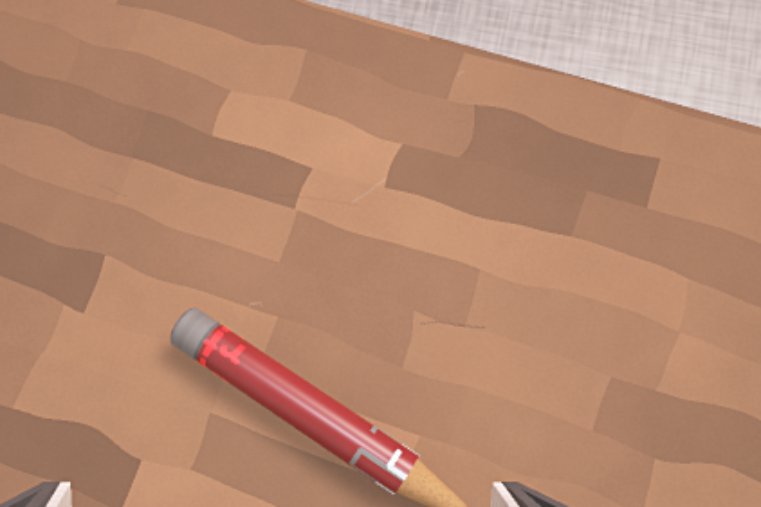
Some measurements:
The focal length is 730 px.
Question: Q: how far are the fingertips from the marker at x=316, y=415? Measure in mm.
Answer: Roughly 26 mm.

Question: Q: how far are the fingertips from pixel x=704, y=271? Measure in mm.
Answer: Roughly 131 mm.

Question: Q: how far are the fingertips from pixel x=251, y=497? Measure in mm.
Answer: Roughly 29 mm.

